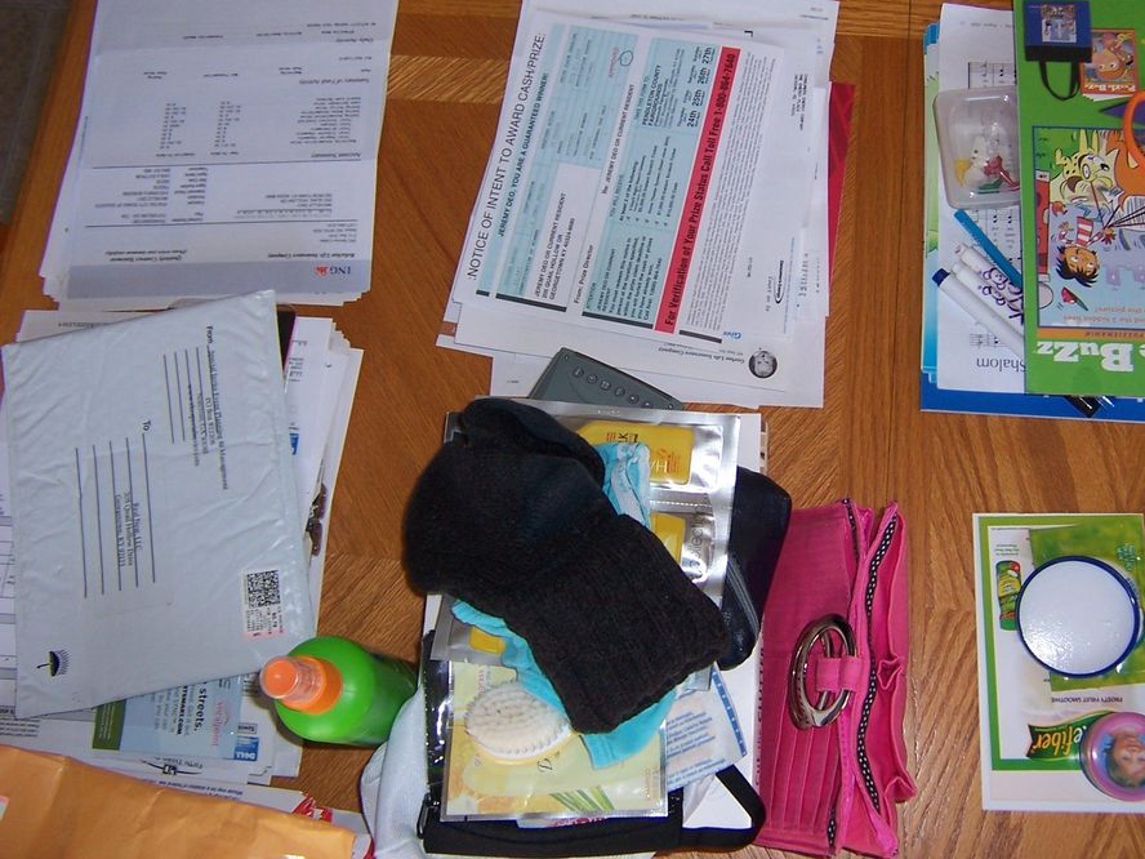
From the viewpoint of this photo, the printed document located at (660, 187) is 43.6in away.
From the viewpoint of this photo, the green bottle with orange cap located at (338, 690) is 36.2in away.
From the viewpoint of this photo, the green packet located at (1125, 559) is 40.4in away.
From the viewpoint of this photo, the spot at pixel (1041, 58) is 42.5in away.
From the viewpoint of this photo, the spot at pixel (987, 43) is 44.0in away.
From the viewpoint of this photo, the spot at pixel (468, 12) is 46.1in away.
